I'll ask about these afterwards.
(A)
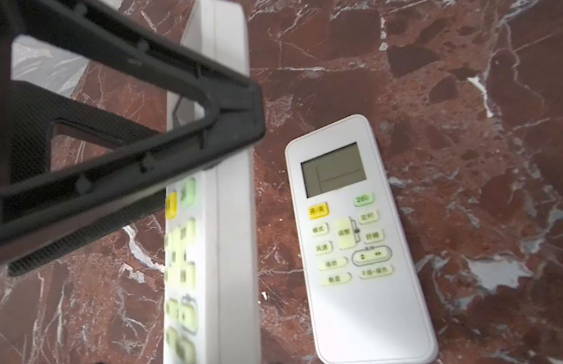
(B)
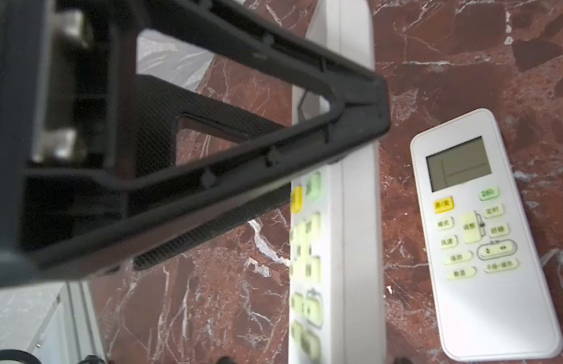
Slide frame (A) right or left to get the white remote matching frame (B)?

right

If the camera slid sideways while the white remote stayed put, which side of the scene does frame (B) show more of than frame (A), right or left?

left

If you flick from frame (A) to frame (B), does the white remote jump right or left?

right

